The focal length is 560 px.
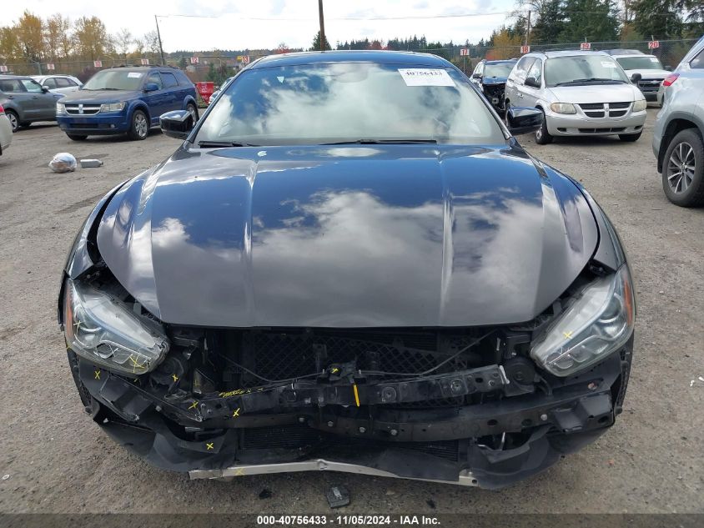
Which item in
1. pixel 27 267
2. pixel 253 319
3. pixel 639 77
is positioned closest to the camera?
pixel 253 319

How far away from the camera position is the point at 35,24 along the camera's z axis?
56.3m

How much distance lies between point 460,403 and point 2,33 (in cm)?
6451

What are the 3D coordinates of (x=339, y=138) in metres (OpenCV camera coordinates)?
(-0.07, -0.68, 3.02)

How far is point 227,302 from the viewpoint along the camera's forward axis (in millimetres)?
1890

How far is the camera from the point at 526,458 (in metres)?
1.95

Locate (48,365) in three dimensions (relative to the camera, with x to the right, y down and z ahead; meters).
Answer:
(-1.75, 0.59, 3.25)

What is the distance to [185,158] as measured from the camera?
2.90 metres

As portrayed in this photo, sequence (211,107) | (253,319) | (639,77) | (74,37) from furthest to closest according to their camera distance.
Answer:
(74,37) → (639,77) → (211,107) → (253,319)

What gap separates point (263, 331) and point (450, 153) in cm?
139

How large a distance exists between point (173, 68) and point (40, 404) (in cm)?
1403

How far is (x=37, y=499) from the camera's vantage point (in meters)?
2.24

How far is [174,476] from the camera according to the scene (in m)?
2.35

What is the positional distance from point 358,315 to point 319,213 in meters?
0.52

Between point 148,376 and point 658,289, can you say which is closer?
point 148,376

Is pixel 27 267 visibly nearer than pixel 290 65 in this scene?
No

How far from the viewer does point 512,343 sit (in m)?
1.85

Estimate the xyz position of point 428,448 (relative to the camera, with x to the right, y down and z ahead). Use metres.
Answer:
(0.27, 0.66, 2.00)

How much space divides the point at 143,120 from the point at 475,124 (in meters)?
12.0

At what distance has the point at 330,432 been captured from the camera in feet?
6.38

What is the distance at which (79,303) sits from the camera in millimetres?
2022

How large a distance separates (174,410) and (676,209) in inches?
235
